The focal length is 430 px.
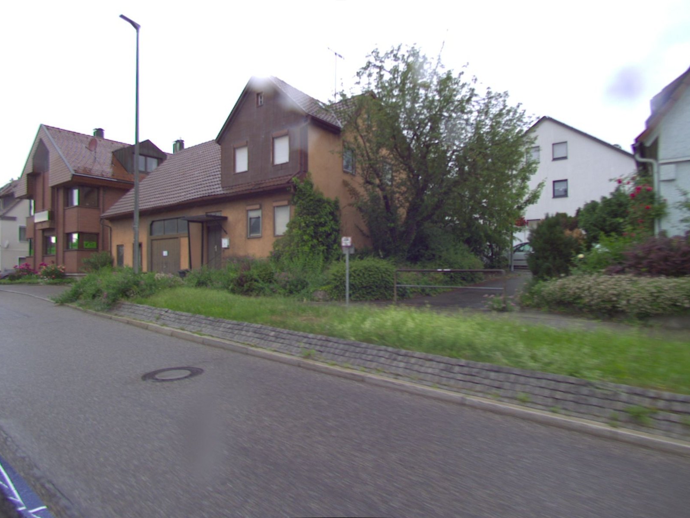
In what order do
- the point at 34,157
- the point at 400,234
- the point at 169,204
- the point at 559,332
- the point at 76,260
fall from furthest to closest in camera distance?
1. the point at 34,157
2. the point at 76,260
3. the point at 169,204
4. the point at 400,234
5. the point at 559,332

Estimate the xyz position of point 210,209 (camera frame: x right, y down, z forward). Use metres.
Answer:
(-6.05, -2.17, 19.24)

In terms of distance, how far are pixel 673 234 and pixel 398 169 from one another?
27.4 feet

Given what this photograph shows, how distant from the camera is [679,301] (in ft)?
24.2

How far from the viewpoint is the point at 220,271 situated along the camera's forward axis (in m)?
17.3

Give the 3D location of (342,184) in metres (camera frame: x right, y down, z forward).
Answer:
(-0.11, -2.95, 17.63)

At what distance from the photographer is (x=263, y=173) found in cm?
1704

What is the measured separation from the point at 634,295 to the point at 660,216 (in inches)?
100.0

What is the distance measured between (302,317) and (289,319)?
0.69 metres

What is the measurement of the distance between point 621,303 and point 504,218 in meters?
13.1

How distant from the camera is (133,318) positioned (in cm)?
1063

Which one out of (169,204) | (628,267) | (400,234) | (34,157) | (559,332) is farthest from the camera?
(34,157)

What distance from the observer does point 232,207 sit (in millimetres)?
18306

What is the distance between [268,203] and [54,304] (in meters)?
8.82

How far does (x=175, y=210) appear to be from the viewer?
67.5 feet

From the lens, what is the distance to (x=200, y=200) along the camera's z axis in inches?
735

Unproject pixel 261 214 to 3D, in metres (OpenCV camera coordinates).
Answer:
(-3.34, -1.72, 17.17)

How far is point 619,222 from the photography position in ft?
36.7

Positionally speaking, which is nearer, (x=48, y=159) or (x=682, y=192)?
(x=682, y=192)

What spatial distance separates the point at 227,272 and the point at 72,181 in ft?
58.3

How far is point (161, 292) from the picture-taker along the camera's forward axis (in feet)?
41.4

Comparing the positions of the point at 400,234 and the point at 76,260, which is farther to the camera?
the point at 76,260

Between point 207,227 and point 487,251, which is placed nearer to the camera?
point 207,227
